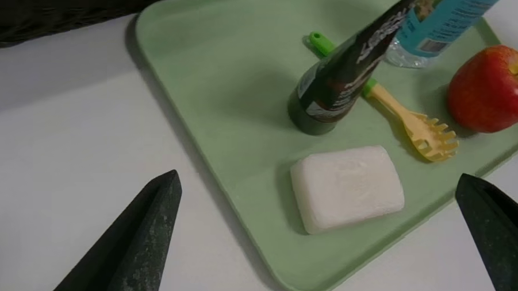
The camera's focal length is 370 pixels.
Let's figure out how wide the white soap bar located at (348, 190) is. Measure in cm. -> Close to 5.7 cm.
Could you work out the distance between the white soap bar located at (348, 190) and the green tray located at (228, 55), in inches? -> About 6.1 in apart.
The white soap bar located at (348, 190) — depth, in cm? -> That's 28.6 cm.
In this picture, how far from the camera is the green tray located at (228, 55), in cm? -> The camera is 31.8 cm from the green tray located at (228, 55).
